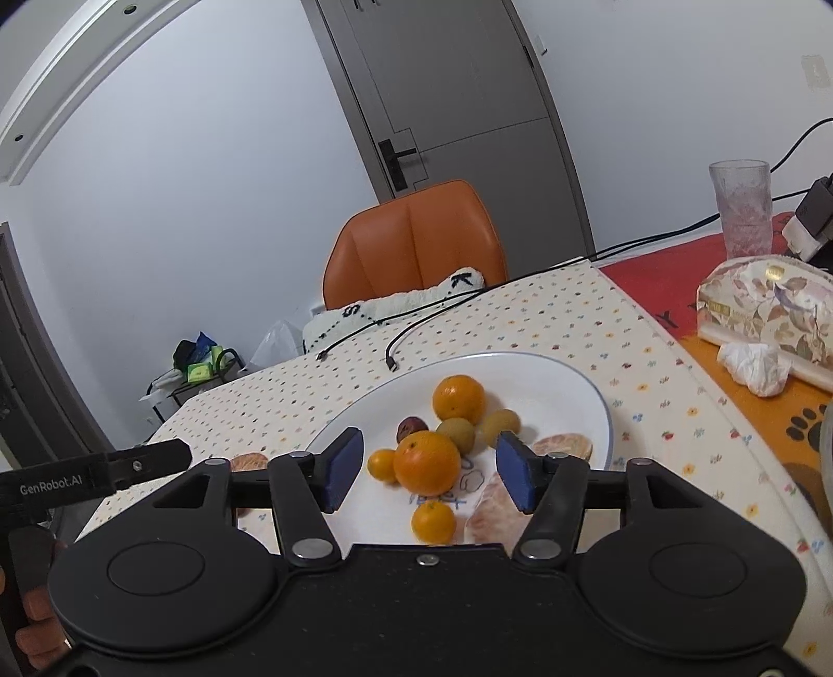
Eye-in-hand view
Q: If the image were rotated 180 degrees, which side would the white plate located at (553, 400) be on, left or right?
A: Left
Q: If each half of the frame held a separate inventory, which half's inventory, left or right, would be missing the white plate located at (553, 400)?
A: Left
